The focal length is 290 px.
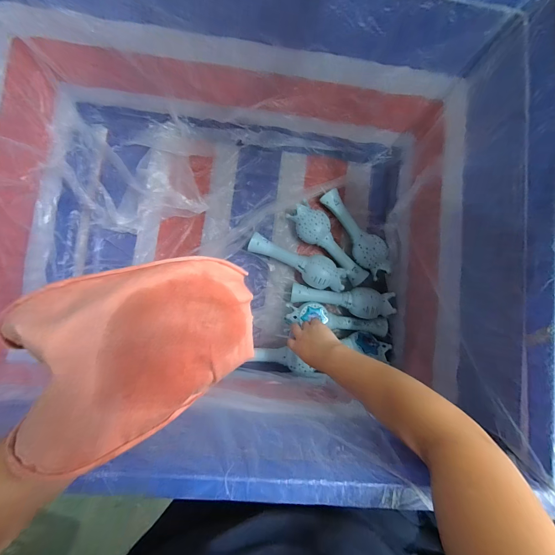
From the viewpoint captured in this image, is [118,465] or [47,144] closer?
[118,465]

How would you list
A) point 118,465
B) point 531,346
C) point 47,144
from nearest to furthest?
point 118,465 → point 531,346 → point 47,144

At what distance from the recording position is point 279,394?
50.9cm

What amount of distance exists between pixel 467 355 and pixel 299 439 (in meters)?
0.272

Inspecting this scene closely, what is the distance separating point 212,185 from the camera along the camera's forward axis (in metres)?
0.706

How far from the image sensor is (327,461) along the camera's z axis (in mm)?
316

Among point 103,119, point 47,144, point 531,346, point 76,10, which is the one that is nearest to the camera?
point 531,346

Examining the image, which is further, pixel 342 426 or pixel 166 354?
pixel 342 426

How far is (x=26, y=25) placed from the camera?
1.517 feet

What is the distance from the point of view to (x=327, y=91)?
541 mm

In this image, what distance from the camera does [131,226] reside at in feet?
2.216

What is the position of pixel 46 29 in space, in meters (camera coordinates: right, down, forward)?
(-0.371, -0.400, 0.469)

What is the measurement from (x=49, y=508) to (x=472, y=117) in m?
1.443

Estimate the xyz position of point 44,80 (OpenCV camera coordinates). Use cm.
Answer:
(-44.0, -37.4, 55.5)

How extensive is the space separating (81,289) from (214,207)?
1.746 ft

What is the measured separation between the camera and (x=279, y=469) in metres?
0.299

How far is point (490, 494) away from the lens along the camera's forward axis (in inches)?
9.11

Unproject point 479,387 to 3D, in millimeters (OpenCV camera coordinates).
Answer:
(274, 149, 394)

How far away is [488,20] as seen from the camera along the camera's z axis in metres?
0.376

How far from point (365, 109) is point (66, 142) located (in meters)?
0.629

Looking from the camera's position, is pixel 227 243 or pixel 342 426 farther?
pixel 227 243

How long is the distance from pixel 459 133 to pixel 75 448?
2.085 feet

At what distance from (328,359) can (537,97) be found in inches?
17.40
